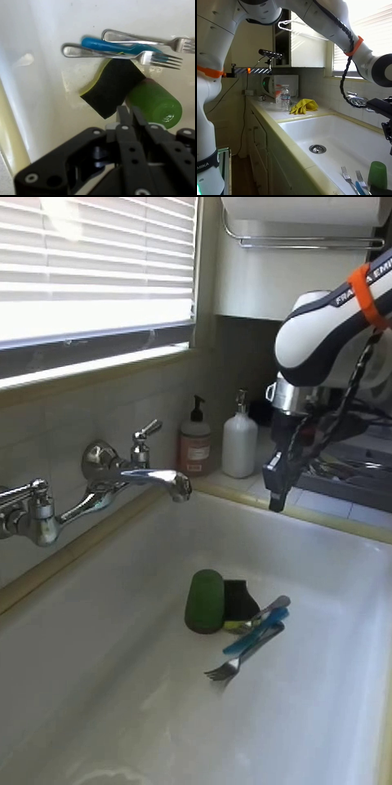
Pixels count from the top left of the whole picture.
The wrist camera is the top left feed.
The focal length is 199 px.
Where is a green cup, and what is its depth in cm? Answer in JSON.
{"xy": [155, 99], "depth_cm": 31.4}
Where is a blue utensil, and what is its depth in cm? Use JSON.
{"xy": [117, 48], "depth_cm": 36.5}
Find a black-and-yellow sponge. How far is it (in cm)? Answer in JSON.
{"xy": [114, 86], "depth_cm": 39.1}
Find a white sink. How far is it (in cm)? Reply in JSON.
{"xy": [44, 108], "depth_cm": 31.1}
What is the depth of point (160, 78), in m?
0.404
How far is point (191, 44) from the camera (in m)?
0.382
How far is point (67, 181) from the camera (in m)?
0.088
